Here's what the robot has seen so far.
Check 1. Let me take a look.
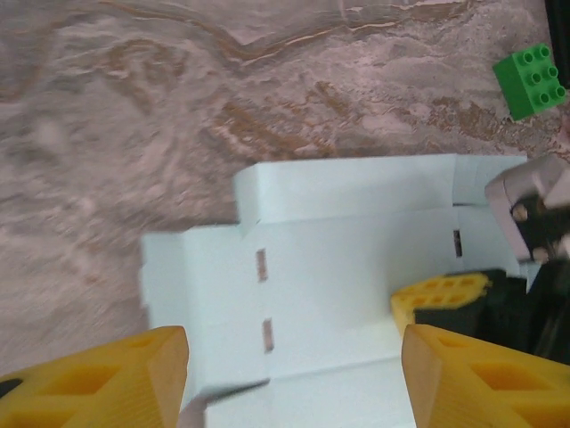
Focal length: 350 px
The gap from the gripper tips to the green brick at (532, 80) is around 275 mm.
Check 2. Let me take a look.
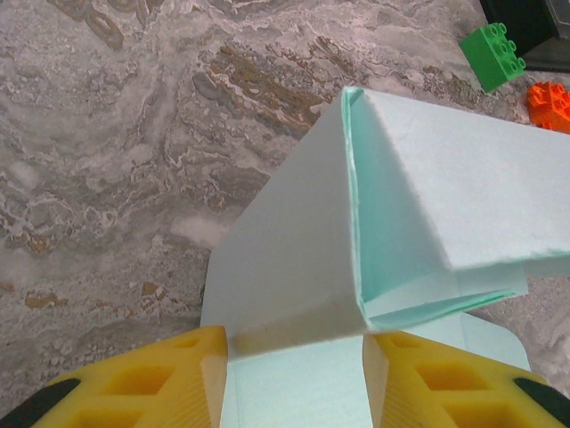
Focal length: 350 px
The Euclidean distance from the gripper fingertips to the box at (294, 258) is 29 mm.
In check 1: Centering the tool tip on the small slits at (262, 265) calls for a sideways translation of 20 mm to the left.
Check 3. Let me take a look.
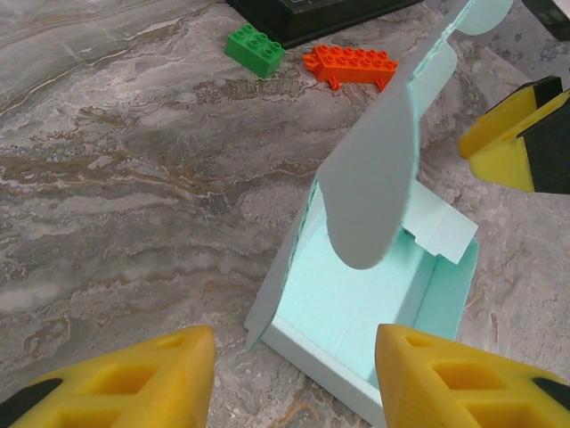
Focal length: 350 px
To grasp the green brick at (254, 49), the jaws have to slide left.
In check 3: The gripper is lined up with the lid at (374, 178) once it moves 17 mm to the right and 46 mm up.
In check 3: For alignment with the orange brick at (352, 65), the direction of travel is right.
